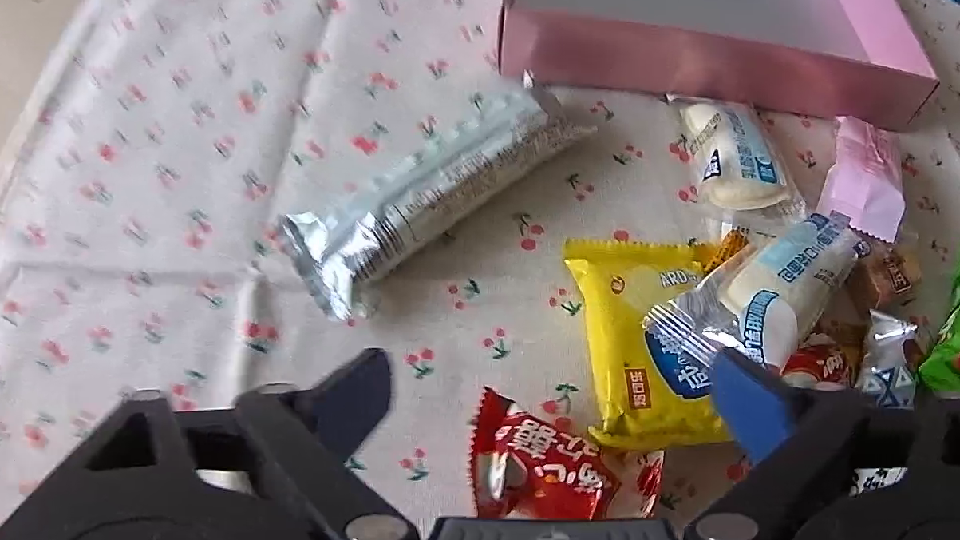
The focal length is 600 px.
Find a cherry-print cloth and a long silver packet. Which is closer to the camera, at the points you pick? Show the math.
Cherry-print cloth: at (181, 123), depth ≈ 26.6 cm
Long silver packet: at (428, 203), depth ≈ 22.8 cm
Depths: 22.8 < 26.6
Closer to the camera: long silver packet
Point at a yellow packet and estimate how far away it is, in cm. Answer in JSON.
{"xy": [628, 339], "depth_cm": 20.3}
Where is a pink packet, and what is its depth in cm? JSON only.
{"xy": [863, 179], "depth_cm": 23.7}
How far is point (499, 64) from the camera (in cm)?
28.4
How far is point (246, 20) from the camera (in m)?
0.308
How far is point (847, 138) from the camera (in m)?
0.264
